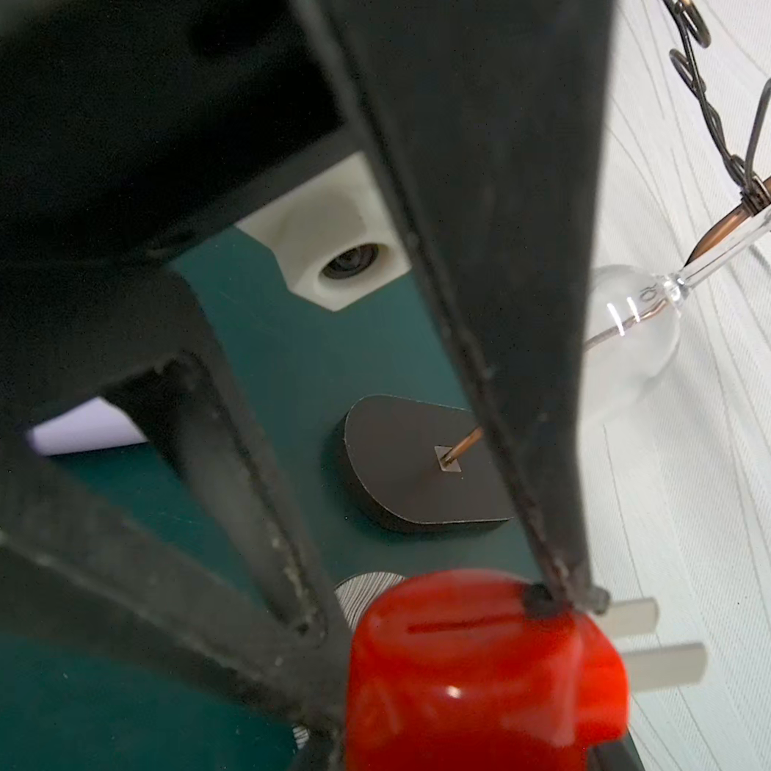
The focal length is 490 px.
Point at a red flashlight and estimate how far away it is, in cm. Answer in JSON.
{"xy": [460, 726], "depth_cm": 6.7}
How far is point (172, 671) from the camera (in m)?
0.07
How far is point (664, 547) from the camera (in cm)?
47.8
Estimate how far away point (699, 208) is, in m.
0.46
